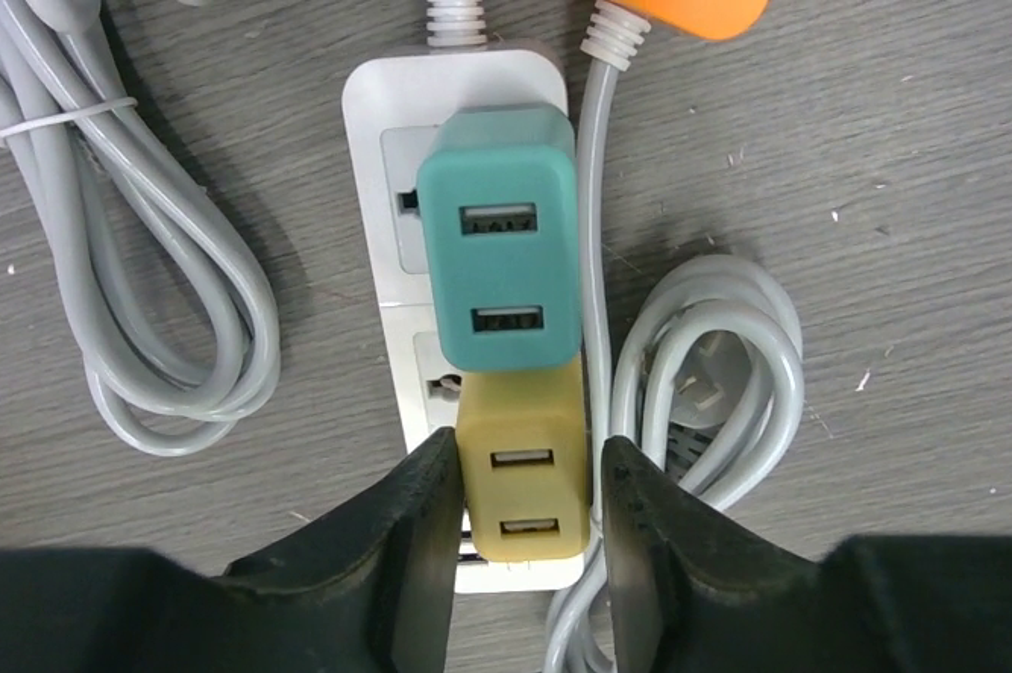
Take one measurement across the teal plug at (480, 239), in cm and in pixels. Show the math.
Real size ≈ 2.7 cm
Edge pixels: (425, 242), (576, 236)
Size in the image = √((576 - 425)² + (242 - 236)²) = 151 px
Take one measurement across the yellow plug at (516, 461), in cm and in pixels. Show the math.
Real size ≈ 2.5 cm
Edge pixels: (462, 465), (588, 456)
Size in the image = √((588 - 462)² + (465 - 456)²) = 126 px
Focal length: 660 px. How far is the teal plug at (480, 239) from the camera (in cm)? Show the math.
Distance from the camera = focal length × real size / size in the image = 660 × 2.7 / 151 = 11.8 cm
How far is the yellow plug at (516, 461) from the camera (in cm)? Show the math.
Distance from the camera = focal length × real size / size in the image = 660 × 2.5 / 126 = 13.1 cm
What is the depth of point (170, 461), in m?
0.227
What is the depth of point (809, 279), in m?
0.191
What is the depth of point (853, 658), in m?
0.037
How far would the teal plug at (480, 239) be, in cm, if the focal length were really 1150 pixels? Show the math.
Distance from the camera = focal length × real size / size in the image = 1150 × 2.7 / 151 = 20.6 cm
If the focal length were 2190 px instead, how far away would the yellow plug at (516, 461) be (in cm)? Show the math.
Distance from the camera = focal length × real size / size in the image = 2190 × 2.5 / 126 = 43.5 cm
